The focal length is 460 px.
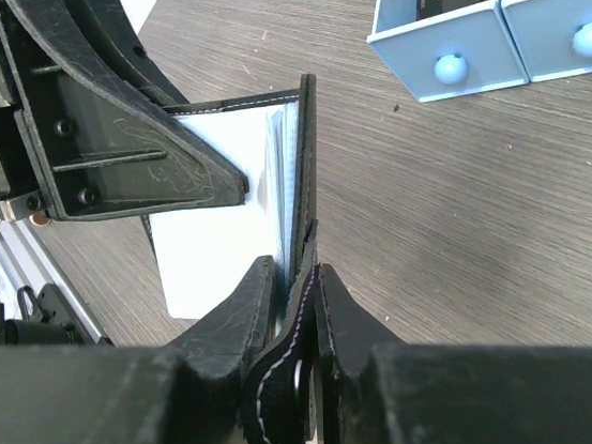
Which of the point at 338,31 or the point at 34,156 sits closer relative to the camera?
the point at 34,156

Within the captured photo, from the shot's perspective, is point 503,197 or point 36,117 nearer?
point 36,117

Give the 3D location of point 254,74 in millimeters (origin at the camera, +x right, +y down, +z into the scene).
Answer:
(-40, -141, 443)

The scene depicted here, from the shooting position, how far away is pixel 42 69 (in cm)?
17.9

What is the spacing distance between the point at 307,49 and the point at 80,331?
0.353 m

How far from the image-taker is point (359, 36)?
379 millimetres

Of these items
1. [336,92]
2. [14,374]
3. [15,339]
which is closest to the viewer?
[14,374]

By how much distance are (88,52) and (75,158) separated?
0.043 metres

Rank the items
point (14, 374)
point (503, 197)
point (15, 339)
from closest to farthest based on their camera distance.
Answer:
1. point (14, 374)
2. point (503, 197)
3. point (15, 339)

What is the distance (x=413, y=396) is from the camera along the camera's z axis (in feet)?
0.109

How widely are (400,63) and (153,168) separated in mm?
176

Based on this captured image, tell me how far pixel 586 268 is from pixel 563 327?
3.4cm

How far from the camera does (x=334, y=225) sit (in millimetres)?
338

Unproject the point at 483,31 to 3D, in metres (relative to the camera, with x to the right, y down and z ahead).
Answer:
(0.101, -0.102, 0.245)

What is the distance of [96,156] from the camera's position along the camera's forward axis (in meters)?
0.193

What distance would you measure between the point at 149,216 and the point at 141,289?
0.262 metres

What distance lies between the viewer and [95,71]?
0.585ft

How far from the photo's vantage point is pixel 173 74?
52.7 cm

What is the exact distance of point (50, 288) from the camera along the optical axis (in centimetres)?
52.5

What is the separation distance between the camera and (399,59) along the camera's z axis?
28.2 centimetres

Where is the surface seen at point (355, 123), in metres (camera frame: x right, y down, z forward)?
(0.046, -0.076, 0.355)

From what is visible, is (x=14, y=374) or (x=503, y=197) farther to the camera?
(x=503, y=197)

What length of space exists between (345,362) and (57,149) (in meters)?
0.166
